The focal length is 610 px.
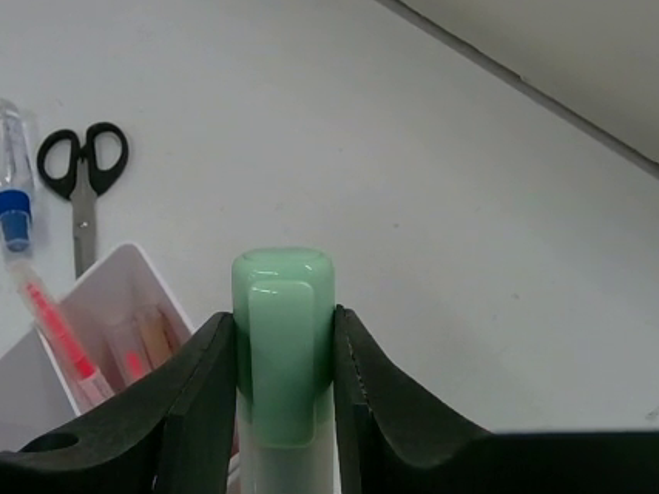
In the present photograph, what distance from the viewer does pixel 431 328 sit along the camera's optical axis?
35.8cm

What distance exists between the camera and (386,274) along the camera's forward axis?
379 millimetres

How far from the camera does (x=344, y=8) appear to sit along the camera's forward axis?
0.535 metres

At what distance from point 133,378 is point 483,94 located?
342mm

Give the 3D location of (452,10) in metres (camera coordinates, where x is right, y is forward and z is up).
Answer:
(0.105, 0.520, 0.201)

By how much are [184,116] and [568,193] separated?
281 millimetres

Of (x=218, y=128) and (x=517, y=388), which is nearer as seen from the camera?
(x=517, y=388)

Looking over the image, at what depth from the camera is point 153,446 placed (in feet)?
0.235

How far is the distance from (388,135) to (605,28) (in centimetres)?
16.3

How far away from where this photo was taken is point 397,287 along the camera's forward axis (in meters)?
0.373

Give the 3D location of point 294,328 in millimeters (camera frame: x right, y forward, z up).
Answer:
(-8, 132, -18)

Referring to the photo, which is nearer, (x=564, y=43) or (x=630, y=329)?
(x=630, y=329)

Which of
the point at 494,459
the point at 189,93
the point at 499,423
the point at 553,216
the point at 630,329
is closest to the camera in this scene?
the point at 494,459

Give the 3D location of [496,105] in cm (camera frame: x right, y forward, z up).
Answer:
(12.6, 46.5, 10.7)

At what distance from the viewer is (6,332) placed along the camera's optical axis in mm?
353

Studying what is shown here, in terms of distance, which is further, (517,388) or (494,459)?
(517,388)

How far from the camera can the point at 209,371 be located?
10.3 centimetres

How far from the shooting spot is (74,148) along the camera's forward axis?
0.428 meters

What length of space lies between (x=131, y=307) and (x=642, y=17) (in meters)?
0.361

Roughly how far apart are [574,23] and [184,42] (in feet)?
1.003

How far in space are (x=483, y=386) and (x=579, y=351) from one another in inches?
2.41

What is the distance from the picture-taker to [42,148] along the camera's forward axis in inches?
16.77

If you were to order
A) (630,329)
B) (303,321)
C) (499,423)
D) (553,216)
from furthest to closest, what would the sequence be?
(553,216), (630,329), (499,423), (303,321)
